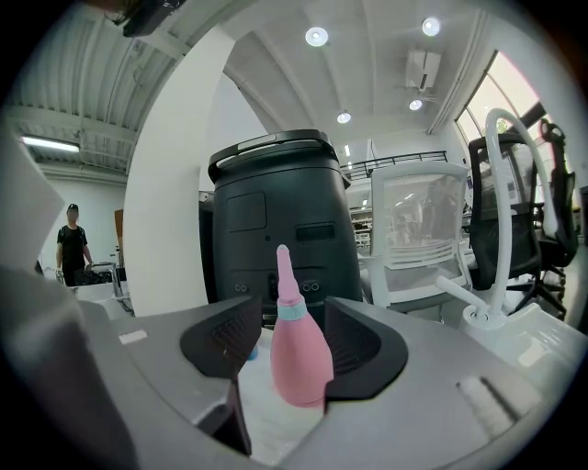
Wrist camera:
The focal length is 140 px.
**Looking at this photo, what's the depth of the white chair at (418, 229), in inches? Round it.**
It's roughly 16 in from the lens.

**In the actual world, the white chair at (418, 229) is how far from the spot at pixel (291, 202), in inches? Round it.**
Roughly 19 in in a straight line.

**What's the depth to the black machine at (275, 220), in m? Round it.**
Depth: 0.42 m.

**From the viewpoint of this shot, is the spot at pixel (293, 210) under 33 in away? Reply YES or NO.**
YES.

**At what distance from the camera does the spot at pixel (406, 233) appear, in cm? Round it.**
About 43 cm from the camera.

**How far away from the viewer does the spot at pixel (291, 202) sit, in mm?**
Close to 416 mm.

